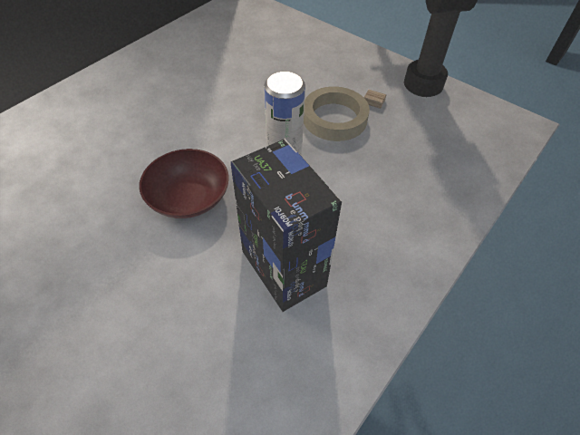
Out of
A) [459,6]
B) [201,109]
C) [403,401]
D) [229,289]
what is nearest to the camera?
[229,289]

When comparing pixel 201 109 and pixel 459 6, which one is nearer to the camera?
pixel 459 6

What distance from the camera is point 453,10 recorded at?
646 mm

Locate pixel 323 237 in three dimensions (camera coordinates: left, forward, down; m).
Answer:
(-0.033, 0.435, 0.020)

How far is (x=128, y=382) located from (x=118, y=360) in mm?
29

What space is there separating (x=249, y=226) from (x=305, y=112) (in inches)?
11.37

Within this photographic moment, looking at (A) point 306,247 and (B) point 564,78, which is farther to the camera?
(B) point 564,78

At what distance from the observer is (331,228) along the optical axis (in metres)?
0.430

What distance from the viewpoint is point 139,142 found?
682 millimetres

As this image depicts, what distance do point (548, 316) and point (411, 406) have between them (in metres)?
0.477

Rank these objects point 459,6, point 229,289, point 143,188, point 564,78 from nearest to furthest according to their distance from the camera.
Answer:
point 229,289 < point 143,188 < point 459,6 < point 564,78

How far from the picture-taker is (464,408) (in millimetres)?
1055

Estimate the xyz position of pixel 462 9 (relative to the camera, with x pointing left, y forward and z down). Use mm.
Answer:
(-256, 648, -308)

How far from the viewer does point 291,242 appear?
405 mm

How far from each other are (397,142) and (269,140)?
21.1 centimetres

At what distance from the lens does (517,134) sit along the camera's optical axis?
2.318ft

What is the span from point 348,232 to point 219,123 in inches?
11.30

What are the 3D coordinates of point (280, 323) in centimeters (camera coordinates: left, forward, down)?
(1.1, 50.8, 12.3)

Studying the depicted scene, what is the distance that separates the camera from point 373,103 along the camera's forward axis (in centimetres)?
73.7

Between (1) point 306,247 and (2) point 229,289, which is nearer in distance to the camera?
(1) point 306,247

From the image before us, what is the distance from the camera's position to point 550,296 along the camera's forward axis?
1.237 m

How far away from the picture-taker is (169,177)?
62.9cm

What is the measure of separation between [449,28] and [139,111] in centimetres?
51.0
